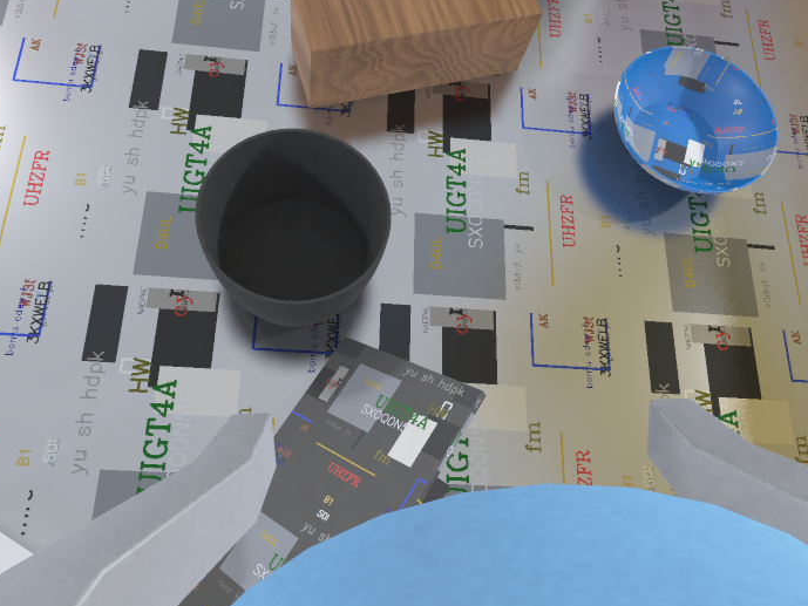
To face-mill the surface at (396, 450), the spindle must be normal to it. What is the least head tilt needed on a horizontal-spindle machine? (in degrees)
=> 53°
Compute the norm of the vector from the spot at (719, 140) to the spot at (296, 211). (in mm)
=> 303 mm
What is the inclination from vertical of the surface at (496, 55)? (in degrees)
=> 0°
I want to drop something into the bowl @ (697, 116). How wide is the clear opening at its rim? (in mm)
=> 111 mm
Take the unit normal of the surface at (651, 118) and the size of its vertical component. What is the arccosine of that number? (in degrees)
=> 0°
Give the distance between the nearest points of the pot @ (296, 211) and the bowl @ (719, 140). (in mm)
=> 173 mm
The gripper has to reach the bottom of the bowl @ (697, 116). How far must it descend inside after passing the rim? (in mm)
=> 28 mm
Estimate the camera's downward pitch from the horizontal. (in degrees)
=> 70°
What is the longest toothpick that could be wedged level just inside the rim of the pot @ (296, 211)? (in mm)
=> 99 mm
